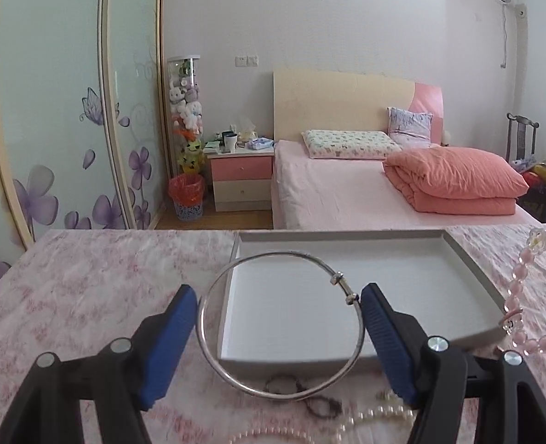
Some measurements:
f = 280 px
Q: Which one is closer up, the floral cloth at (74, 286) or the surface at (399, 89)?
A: the floral cloth at (74, 286)
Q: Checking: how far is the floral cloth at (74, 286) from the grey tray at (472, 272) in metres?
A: approx. 0.561 m
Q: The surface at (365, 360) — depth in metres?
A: approx. 0.216 m
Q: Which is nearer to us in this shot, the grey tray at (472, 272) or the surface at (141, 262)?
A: the grey tray at (472, 272)
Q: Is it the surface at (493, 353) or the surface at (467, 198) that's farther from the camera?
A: the surface at (467, 198)
